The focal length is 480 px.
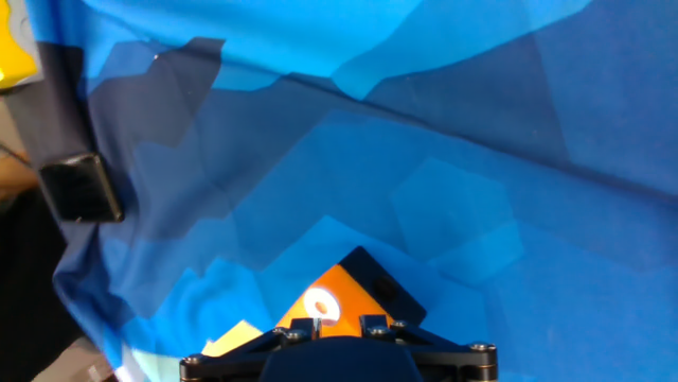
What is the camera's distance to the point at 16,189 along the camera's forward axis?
0.913m

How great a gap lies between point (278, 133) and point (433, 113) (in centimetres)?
13.3

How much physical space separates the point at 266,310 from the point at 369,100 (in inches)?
9.56

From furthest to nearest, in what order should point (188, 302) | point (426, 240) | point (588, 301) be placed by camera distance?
1. point (188, 302)
2. point (426, 240)
3. point (588, 301)

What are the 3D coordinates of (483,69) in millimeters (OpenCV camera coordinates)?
(76, -69, 259)

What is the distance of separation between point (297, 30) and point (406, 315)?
0.207 m

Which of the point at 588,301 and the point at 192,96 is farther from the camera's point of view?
the point at 192,96

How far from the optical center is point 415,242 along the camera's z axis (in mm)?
328

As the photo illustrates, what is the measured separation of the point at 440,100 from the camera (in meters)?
0.269

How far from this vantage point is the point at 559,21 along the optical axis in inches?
9.20

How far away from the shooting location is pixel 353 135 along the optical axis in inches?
12.72

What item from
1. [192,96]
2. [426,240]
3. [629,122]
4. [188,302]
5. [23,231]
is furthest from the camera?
[23,231]

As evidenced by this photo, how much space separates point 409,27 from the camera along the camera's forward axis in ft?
0.898

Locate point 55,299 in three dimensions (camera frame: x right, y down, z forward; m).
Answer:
(-0.550, 0.194, 0.917)

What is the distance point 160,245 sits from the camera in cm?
49.2

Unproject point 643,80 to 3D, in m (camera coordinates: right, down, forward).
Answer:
(0.140, -0.055, 0.224)

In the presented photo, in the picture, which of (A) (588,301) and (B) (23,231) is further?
(B) (23,231)

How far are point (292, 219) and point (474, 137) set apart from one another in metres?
0.171

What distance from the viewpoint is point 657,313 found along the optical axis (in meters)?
0.259

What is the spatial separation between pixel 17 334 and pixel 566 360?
38.38 inches

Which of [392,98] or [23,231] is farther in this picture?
[23,231]

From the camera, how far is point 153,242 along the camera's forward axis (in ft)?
1.624

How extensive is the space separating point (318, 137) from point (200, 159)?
0.129m
